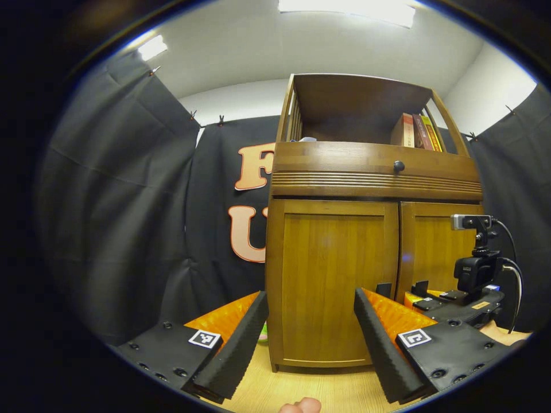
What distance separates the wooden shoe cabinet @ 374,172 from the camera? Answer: Depth: 36 cm.
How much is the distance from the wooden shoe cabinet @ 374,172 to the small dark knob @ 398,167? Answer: About 6 cm.
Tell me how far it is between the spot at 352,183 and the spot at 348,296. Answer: 28 cm or so.
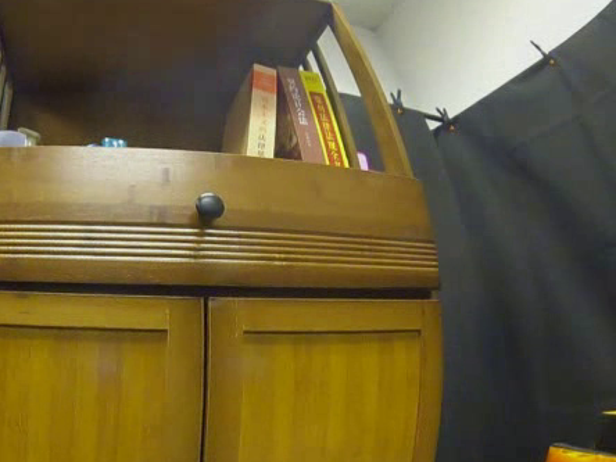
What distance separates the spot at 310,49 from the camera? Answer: Depth: 82 cm.
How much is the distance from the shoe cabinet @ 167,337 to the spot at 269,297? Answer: About 11 cm.
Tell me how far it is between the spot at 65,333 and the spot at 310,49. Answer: 74 cm or so.
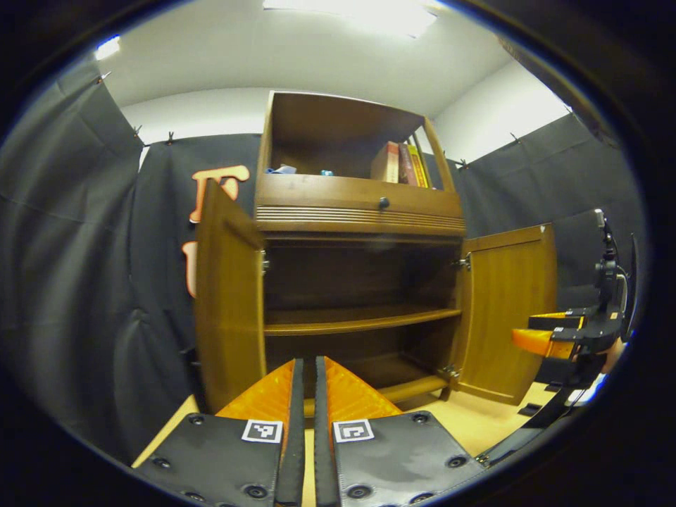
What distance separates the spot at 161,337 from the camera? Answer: Depth: 73 cm.
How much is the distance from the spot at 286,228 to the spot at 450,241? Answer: About 44 cm.
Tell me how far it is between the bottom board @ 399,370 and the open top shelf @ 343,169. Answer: 95 cm or so.
